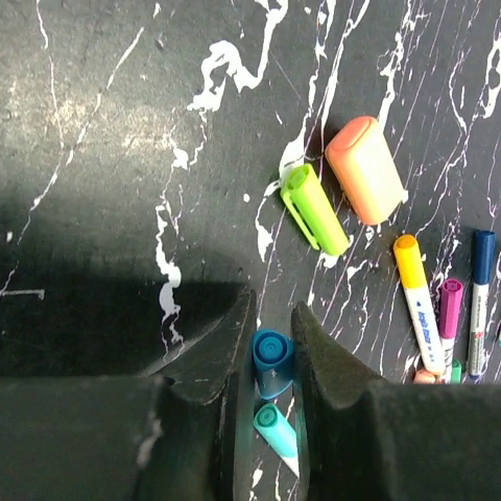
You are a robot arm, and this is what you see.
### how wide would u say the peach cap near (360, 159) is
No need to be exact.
23 mm.

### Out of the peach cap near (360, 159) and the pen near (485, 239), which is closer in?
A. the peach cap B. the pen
A.

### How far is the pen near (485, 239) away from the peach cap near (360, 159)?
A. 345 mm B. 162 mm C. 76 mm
B.

